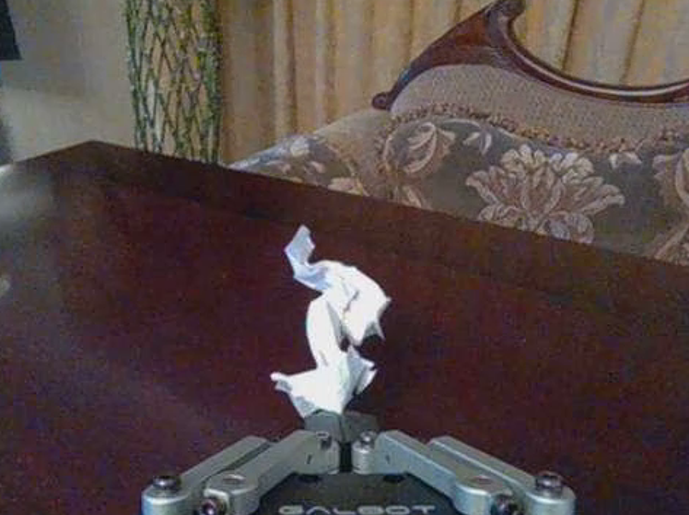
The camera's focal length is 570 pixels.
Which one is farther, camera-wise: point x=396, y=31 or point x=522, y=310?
Point x=396, y=31.
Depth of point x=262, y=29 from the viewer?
2.36 m.
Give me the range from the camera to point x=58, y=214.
0.42 m.
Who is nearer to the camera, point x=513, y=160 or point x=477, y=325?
Point x=477, y=325.
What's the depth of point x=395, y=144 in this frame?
1.39 m.
